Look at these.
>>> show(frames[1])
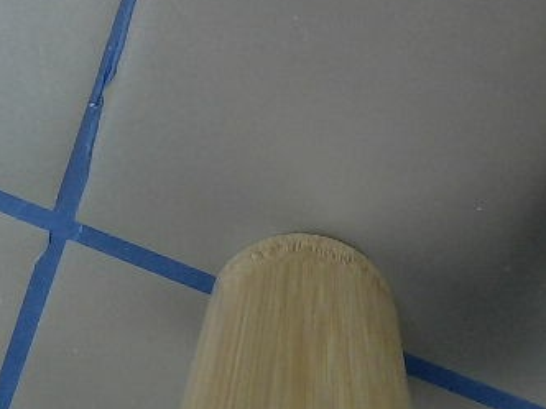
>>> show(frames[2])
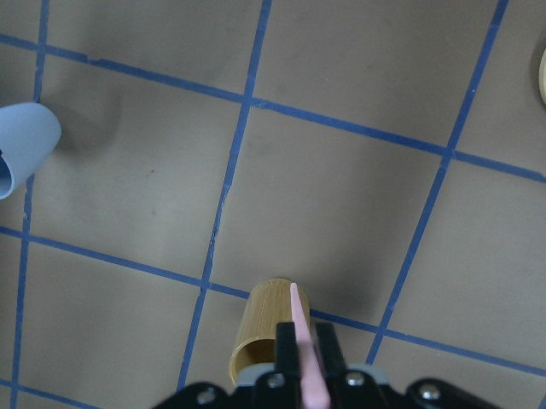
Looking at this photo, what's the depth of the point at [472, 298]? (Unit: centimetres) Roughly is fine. 49cm
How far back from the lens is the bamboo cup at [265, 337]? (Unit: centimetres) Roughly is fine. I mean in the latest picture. 38cm
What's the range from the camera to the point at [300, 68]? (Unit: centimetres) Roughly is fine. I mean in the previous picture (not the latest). 29cm
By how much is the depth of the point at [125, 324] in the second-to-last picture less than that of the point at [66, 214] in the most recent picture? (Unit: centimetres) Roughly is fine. 16cm
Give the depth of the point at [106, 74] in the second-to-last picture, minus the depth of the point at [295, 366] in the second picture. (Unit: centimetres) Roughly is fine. 17cm
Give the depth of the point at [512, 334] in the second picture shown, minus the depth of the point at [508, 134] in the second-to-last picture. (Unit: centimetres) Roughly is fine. 20cm
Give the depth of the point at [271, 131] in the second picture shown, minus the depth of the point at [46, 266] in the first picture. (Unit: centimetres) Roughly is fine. 12cm
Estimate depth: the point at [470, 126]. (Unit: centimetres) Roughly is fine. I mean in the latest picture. 44cm
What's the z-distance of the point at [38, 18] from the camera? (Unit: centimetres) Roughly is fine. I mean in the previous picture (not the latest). 29cm
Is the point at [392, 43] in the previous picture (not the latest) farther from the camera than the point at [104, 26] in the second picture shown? no
